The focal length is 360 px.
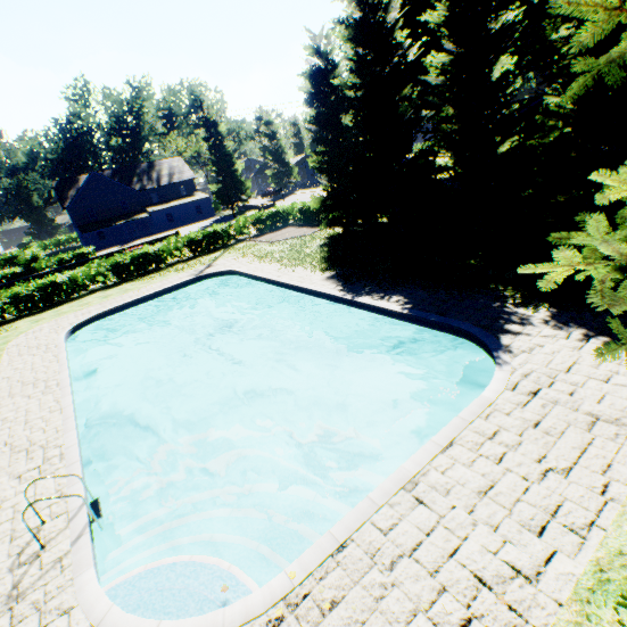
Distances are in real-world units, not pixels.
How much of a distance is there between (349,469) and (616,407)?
5547mm

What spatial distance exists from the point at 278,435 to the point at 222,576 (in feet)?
19.0

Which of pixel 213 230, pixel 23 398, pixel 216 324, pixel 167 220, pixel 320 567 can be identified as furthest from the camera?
pixel 167 220

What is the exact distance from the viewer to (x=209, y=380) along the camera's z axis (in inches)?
633

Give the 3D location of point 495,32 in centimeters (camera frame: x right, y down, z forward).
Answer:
(715, -1109, 1403)

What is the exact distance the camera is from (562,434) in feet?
21.3

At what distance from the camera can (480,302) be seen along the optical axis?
38.2 feet

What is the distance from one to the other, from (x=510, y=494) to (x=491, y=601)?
1605mm

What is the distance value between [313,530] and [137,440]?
29.5ft

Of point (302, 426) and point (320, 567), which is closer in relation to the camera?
point (320, 567)

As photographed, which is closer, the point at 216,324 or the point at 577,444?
the point at 577,444

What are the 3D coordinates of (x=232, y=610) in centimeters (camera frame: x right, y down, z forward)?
(-109, 398, 505)

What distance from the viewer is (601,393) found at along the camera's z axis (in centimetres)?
715

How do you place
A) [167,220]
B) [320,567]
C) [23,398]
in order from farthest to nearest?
[167,220], [23,398], [320,567]

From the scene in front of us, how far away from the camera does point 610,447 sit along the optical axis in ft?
19.9

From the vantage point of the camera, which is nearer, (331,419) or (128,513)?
(128,513)

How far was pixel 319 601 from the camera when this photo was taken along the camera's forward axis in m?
4.97

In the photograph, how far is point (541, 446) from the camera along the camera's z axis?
6373 millimetres

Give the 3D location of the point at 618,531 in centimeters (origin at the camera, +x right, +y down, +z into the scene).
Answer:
(398, 284, 496)

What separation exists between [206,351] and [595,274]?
17764 millimetres

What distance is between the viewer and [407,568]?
16.7ft

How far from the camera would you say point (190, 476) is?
10.0 metres

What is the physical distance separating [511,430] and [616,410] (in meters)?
1.87
